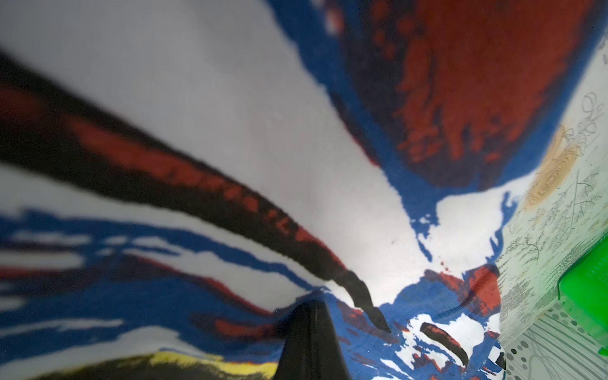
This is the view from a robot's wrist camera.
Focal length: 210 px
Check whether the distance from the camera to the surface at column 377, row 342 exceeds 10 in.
No
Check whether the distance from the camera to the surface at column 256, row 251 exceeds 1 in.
Yes
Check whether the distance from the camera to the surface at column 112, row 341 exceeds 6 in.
No
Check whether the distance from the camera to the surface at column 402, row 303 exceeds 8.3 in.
No
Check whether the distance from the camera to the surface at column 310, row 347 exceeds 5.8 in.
No
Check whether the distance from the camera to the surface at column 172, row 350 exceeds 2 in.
Yes
